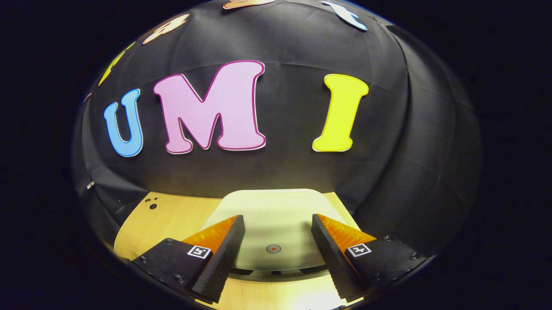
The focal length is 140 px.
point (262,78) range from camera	12 in
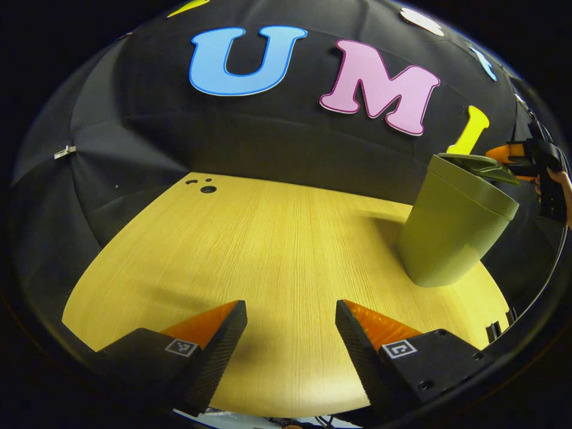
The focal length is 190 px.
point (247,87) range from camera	16 in
